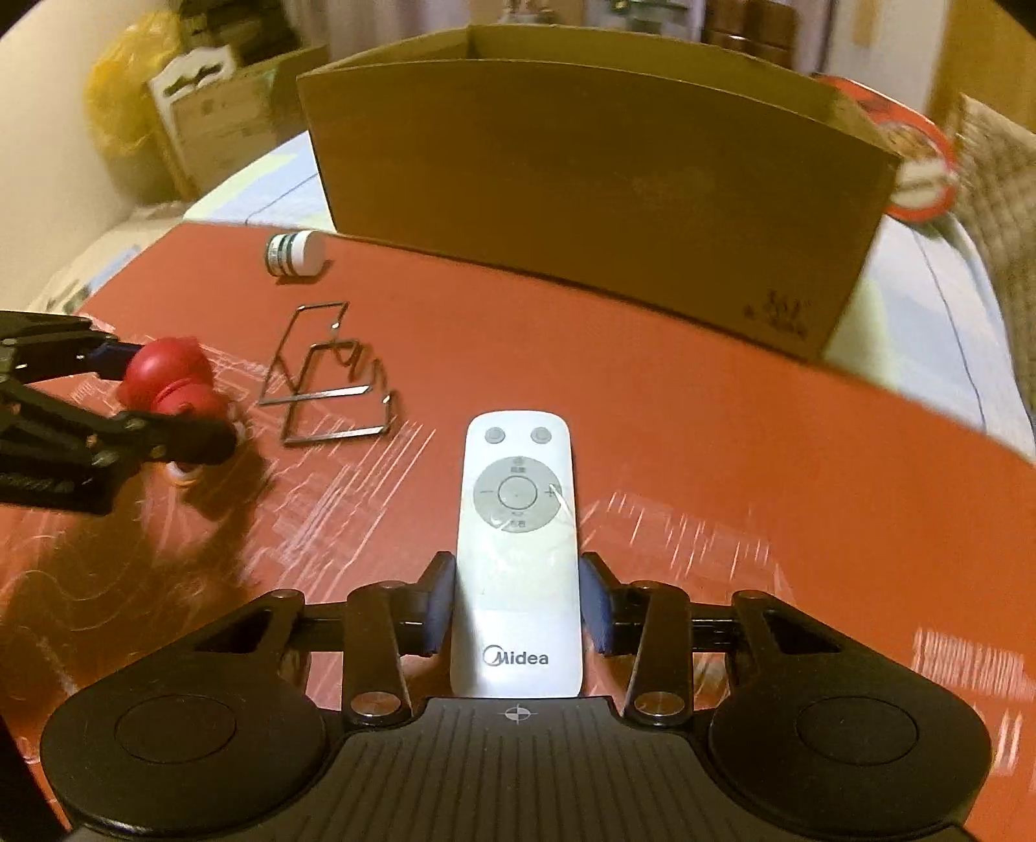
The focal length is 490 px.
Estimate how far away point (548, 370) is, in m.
0.23
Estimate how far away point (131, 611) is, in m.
0.15
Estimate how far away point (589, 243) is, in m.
0.24
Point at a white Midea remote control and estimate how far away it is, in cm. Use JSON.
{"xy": [516, 606], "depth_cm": 13.3}
